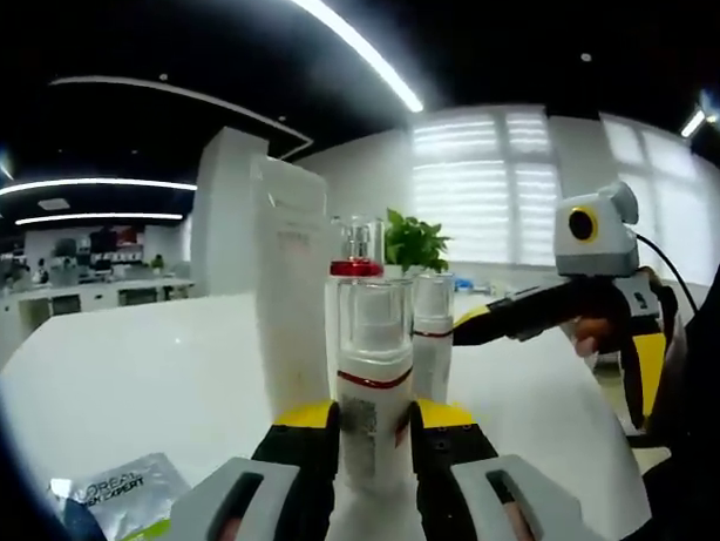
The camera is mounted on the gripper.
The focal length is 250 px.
am i right that the point at (264, 225) is further from camera than the point at (344, 94)
Answer:
no
depth check: the point at (514, 416) vs the point at (522, 272), which is farther
Answer:
the point at (522, 272)
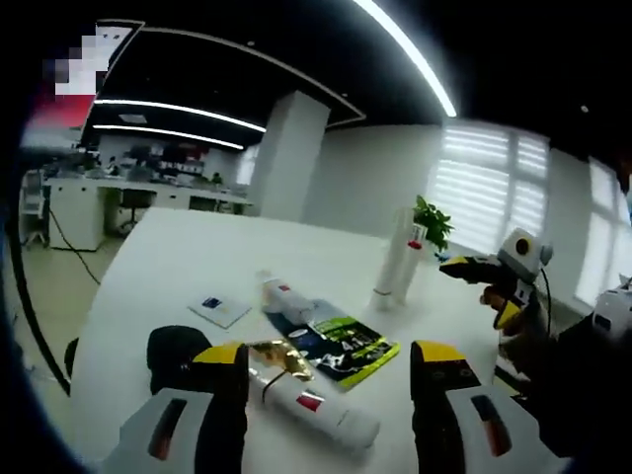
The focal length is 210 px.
am i right that the point at (247, 230) is further from camera than the point at (420, 85)
Answer:
no
depth check: the point at (428, 150) vs the point at (313, 195), which is farther
Answer:
the point at (313, 195)
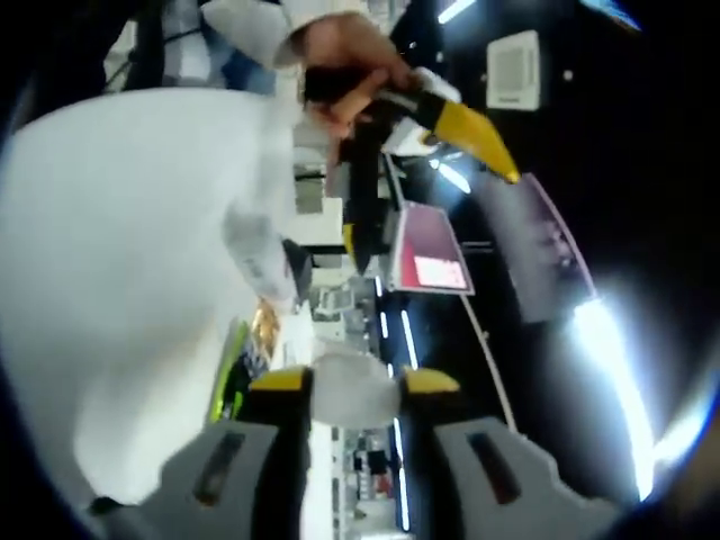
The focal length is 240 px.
am i right that the point at (443, 287) is further from camera than the point at (232, 170)
Answer:
yes
depth check: the point at (460, 203) vs the point at (249, 188), which is farther
Answer:
the point at (460, 203)
